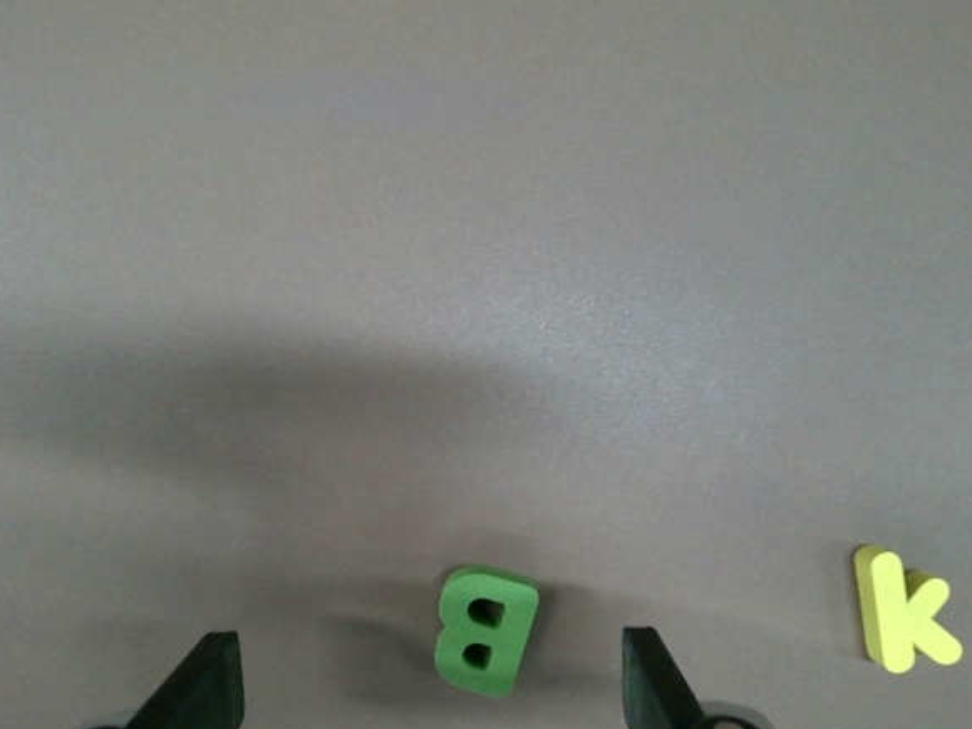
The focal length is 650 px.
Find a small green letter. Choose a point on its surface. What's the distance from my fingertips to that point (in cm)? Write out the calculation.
Where the fingertips would meet: pixel (433, 641), depth ≈ 16.4 cm
Small green letter: pixel (490, 604), depth ≈ 17.3 cm
Forward = object depth − fingertip depth = 17.3 − 16.4 = 0.9 cm
Right of the fingertips ≈ 1.5 cm
Down from the fingertips ≈ -0.7 cm
Straight-line distance = √(forward² + right² + down²) = √(0.9² + 1.5² + (-0.7)²) = 1.9 cm
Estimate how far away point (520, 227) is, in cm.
17.1
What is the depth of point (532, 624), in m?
0.167
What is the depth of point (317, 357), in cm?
17.0
